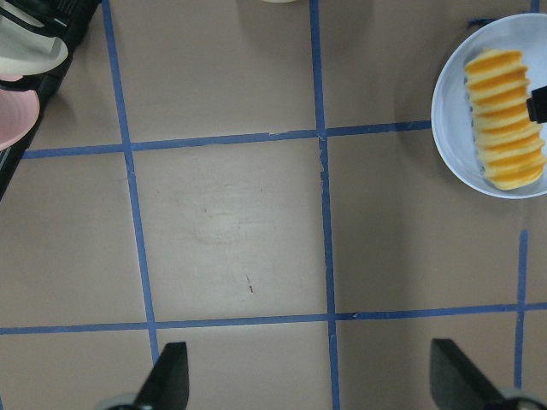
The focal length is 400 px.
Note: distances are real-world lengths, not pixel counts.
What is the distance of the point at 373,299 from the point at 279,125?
0.252 metres

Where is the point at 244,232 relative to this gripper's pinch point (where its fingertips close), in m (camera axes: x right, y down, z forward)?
(-0.052, -0.024, 0.341)

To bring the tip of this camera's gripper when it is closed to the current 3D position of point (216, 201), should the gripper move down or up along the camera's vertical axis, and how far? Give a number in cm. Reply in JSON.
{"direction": "up", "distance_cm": 6.4}

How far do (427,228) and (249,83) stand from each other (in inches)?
11.01

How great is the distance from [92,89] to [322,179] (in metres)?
0.298

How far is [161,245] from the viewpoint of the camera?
0.510m

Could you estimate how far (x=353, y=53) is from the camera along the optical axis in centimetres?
45.4

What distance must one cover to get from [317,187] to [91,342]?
14.71 inches

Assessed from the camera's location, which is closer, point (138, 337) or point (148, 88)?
point (148, 88)

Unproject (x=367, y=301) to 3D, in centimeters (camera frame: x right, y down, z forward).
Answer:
(11.8, 12.3, 51.2)

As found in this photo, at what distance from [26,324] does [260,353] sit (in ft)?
1.060

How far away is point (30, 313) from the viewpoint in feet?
1.764

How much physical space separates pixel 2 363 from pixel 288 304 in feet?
1.352

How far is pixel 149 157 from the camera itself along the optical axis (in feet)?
1.603

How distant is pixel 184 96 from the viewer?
47.2cm

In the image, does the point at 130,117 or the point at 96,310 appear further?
the point at 96,310

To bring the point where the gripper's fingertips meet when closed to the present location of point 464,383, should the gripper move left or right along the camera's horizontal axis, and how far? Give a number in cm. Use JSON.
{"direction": "right", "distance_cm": 4.4}

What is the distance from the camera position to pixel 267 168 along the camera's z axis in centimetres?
48.4

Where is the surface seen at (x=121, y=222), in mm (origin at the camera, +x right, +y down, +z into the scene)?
(-197, 20, 506)

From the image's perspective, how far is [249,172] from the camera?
19.14 inches

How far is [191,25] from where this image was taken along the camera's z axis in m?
0.456

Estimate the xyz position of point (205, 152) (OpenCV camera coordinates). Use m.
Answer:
(-0.086, -0.066, 0.484)

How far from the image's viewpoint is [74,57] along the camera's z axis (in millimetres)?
469

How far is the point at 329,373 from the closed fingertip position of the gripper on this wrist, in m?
0.414
